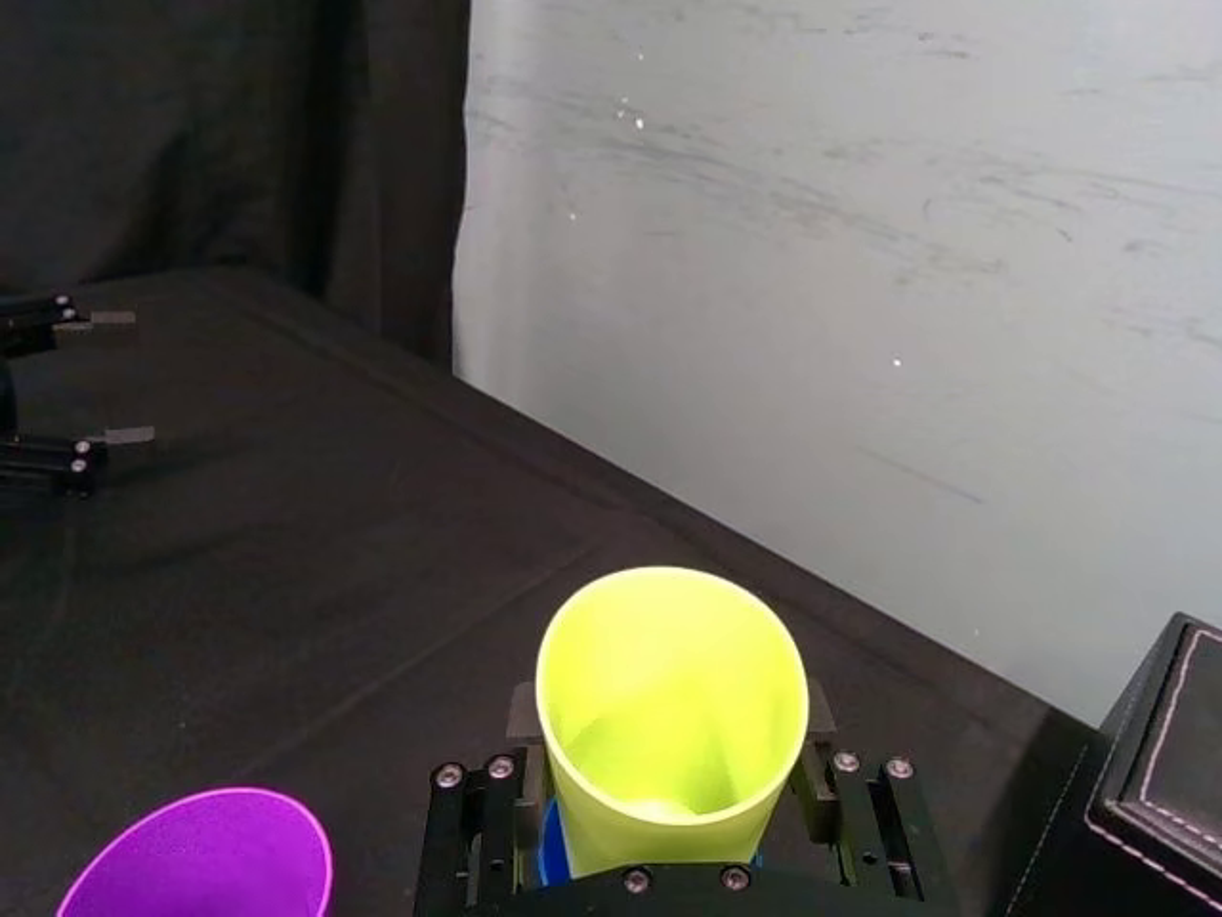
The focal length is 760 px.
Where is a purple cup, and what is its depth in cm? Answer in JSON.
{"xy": [239, 851], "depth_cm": 22.3}
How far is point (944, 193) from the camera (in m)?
0.57
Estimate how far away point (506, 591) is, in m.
0.41
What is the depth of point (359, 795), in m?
0.30
